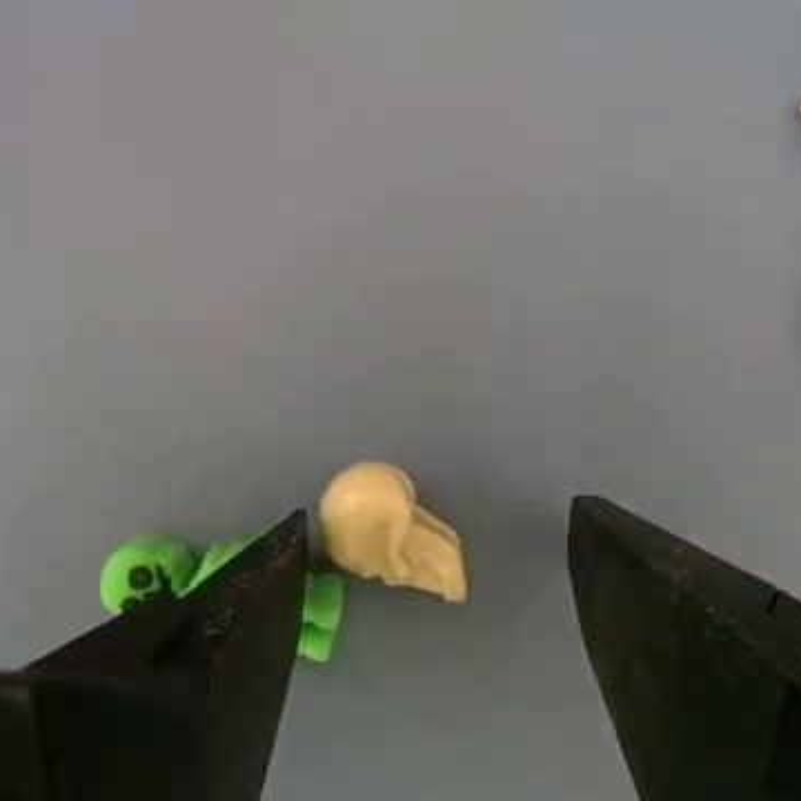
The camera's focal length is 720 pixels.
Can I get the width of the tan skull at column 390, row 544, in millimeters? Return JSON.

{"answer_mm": 14}

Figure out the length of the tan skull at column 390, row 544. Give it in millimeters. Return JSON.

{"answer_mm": 21}

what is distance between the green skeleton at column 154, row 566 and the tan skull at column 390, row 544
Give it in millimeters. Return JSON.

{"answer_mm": 34}

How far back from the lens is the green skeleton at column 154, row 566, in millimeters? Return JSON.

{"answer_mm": 102}

